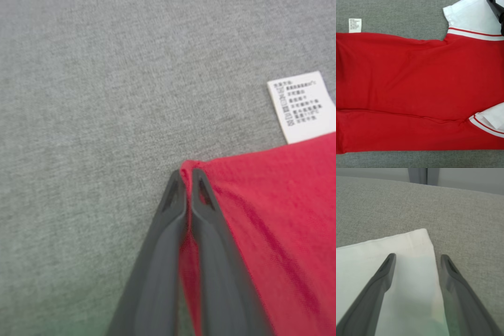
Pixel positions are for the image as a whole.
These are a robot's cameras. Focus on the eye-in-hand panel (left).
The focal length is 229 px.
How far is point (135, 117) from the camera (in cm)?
10.1
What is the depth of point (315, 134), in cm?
9.6
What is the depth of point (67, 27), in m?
0.119
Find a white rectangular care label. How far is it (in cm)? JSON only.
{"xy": [306, 107], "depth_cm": 9.8}
